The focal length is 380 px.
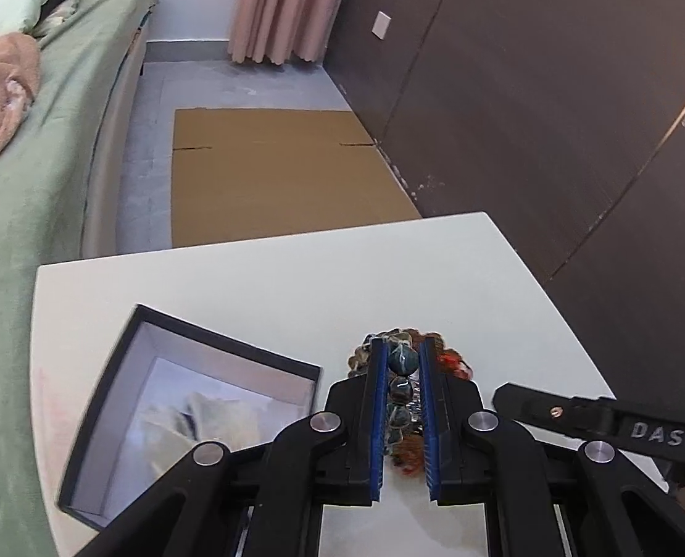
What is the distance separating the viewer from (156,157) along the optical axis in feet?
3.218

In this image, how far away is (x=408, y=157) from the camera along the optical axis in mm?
1113

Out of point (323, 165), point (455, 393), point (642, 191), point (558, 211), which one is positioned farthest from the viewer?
point (323, 165)

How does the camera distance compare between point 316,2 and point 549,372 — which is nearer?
point 549,372

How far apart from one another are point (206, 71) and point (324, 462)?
5.460 ft

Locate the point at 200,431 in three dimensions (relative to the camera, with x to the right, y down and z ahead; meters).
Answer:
(-0.078, 0.081, 0.181)

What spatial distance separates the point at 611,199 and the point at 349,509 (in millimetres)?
661

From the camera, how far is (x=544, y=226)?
2.321ft

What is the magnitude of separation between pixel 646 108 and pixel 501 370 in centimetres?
55.6

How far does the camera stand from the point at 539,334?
12.16 inches

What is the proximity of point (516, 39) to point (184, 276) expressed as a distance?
2.728 ft

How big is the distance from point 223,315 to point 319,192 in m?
0.839

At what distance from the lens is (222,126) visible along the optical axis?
3.743 ft

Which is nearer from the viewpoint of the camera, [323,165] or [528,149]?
[528,149]

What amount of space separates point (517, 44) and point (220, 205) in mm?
820

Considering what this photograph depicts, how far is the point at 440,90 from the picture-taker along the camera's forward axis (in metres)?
0.927

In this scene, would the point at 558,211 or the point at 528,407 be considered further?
the point at 558,211

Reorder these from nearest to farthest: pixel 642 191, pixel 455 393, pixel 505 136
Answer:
pixel 455 393 → pixel 642 191 → pixel 505 136

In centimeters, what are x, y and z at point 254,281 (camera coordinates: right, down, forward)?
(-6.6, 0.3, 27.9)

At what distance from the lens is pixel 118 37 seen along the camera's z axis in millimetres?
576

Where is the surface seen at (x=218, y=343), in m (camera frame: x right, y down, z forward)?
(-0.065, 0.034, 0.189)

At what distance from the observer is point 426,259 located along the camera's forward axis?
0.336 meters

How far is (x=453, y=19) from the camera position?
82.5 centimetres
